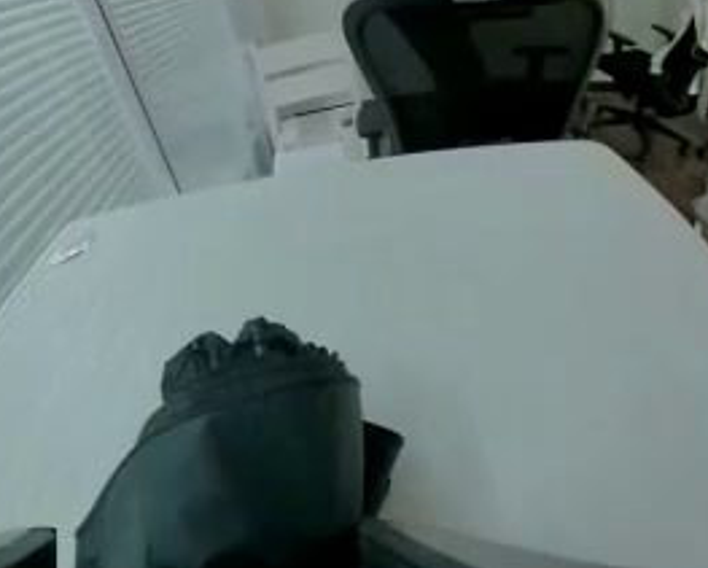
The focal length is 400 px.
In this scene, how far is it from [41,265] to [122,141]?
0.374 metres

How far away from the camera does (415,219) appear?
1.100 ft

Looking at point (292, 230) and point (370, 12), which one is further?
point (370, 12)

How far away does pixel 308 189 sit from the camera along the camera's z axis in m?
0.395

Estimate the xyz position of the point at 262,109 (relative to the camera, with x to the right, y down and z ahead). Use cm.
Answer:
(-36.7, -78.2, 173.2)

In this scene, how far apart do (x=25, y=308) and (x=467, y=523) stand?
407 mm

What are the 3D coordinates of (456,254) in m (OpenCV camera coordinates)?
(0.071, -0.021, 0.297)

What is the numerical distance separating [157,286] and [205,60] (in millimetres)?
1124

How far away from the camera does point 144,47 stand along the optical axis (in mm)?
747

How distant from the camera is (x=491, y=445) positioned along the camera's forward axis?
0.186 meters

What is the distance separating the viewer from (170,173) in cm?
82.6

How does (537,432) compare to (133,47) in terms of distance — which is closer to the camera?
(537,432)

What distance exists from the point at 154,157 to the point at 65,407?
0.686m

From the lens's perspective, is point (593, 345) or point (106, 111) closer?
point (593, 345)

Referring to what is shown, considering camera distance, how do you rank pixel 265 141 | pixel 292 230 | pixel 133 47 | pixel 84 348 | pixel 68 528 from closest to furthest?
1. pixel 68 528
2. pixel 84 348
3. pixel 292 230
4. pixel 133 47
5. pixel 265 141

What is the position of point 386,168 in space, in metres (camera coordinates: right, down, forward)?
(0.034, -0.113, 0.409)

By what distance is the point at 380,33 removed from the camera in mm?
825

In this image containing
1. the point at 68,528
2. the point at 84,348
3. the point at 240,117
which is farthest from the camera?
the point at 240,117

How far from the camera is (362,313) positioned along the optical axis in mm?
260

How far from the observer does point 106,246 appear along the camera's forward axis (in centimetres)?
37.8

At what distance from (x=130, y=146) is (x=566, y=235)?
2.339ft

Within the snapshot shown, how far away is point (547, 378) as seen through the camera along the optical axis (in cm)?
21.3

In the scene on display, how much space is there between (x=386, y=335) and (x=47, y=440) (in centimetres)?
22.7
